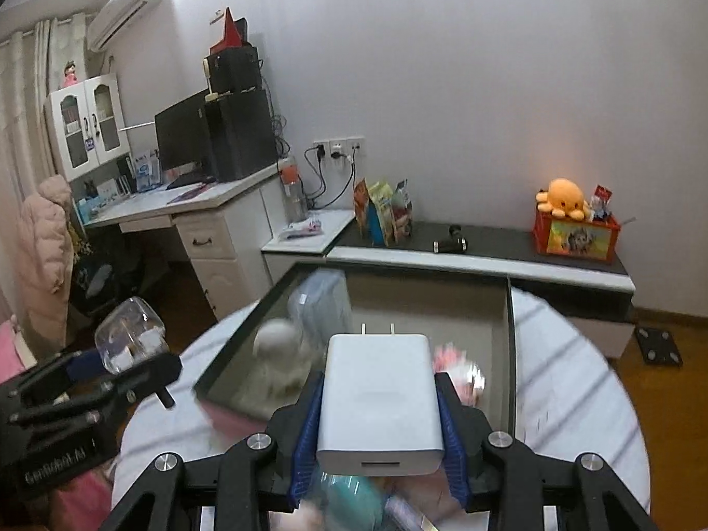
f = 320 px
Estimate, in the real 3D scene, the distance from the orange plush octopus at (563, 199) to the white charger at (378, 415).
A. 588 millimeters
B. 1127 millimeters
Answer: B.
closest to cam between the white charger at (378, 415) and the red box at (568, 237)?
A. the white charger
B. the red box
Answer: A.
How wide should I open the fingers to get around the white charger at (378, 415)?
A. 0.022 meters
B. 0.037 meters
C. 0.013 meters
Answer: B.
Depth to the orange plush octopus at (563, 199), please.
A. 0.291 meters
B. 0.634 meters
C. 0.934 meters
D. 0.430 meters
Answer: C.
